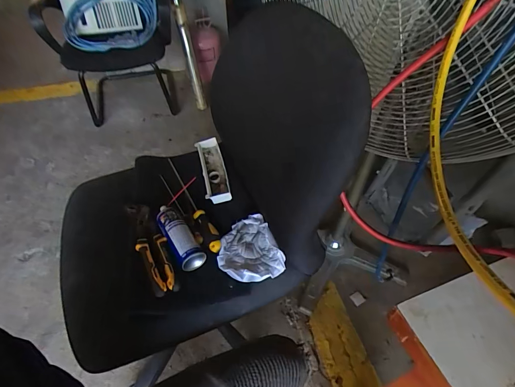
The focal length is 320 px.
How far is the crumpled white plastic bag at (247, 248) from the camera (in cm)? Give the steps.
Opposite edges: (241, 219), (273, 278)
Actual span across the view ≈ 14.1 cm
Span in the image = √((273 - 241)² + (278 - 219)²) = 67 px
Depth = focal length × actual span / span in the image = 320 × 14.1 / 67 = 67.3 cm
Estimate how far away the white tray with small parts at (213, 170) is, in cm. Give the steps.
Opposite edges: (206, 139), (220, 203)
Actual span across the view ≈ 16.8 cm
Span in the image = √((220 - 206)² + (203 - 139)²) = 66 px
Depth = focal length × actual span / span in the image = 320 × 16.8 / 66 = 81.5 cm
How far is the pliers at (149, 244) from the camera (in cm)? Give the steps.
Opposite edges: (130, 203), (164, 295)
Actual span across the view ≈ 20.7 cm
Span in the image = √((164 - 130)² + (295 - 203)²) = 98 px
Depth = focal length × actual span / span in the image = 320 × 20.7 / 98 = 67.6 cm
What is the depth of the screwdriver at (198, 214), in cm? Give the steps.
Opposite edges: (169, 157), (217, 253)
Actual span across the view ≈ 25.5 cm
Span in the image = √((217 - 169)² + (253 - 157)²) = 107 px
Depth = focal length × actual span / span in the image = 320 × 25.5 / 107 = 76.3 cm
